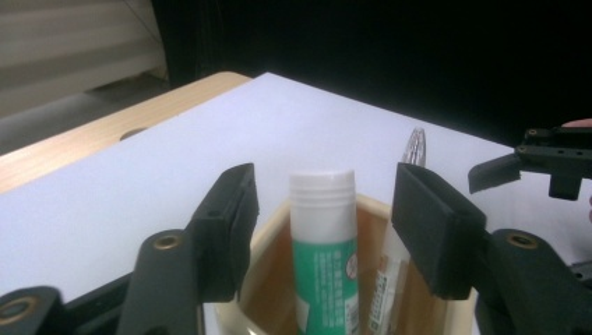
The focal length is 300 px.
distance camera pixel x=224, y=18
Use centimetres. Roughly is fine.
126 centimetres or so.
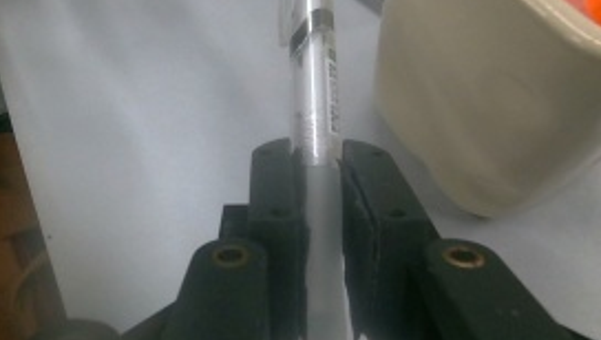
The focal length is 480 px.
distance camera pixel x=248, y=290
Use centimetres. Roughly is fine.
6 centimetres or so.
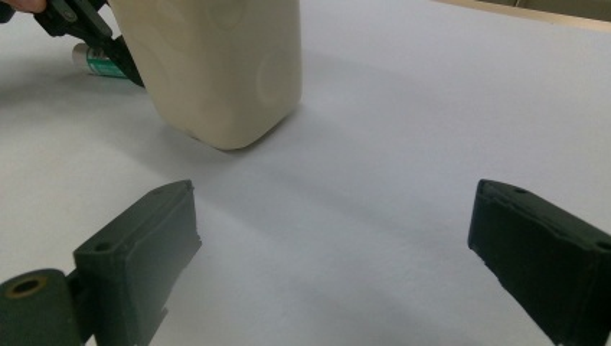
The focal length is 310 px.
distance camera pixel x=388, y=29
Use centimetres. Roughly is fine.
32 centimetres or so.
